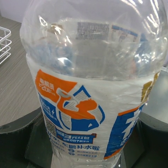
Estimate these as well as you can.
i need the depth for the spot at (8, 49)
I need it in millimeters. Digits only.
597
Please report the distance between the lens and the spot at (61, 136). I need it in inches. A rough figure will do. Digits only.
3
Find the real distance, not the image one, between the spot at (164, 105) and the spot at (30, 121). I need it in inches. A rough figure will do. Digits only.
24
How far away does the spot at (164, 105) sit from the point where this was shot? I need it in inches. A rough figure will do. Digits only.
22
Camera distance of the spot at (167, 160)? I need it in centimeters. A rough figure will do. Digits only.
6
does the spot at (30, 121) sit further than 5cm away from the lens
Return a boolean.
true
